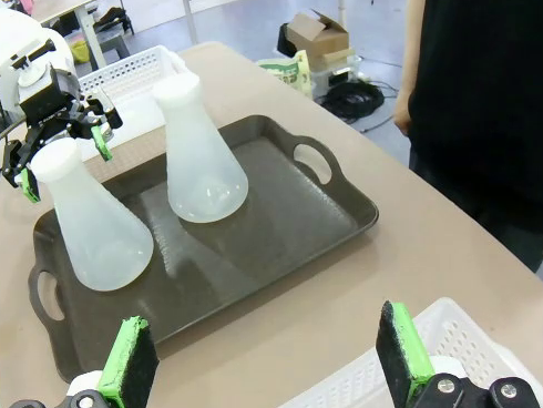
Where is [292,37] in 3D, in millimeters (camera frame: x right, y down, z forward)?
(126, -997, 2261)

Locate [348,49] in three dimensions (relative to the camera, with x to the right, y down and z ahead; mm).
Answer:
(453, -910, 2218)

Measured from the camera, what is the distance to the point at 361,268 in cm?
42.2

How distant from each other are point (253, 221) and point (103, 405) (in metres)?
0.41

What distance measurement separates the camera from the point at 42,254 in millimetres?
472

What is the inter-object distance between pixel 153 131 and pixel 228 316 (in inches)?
15.76

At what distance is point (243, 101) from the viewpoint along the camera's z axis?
2.303 feet

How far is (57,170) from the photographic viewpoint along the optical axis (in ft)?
1.10

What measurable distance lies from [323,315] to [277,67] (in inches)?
71.91

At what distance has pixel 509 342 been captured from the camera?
0.33m

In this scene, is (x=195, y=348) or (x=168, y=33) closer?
(x=195, y=348)

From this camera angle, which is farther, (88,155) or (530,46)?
(88,155)

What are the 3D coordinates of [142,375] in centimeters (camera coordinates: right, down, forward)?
(-4.1, 5.4, 11.6)

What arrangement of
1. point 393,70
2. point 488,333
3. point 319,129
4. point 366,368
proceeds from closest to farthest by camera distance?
point 366,368 < point 488,333 < point 319,129 < point 393,70

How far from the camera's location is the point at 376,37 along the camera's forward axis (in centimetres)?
289.8

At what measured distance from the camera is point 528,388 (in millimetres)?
79

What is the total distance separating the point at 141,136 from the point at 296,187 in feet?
1.03

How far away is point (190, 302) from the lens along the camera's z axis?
1.362 ft

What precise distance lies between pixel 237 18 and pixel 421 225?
3.83m

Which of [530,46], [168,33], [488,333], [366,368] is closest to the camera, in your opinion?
[366,368]

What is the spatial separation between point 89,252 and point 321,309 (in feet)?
0.82

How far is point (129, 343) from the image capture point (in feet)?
0.38

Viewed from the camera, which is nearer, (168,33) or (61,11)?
(61,11)
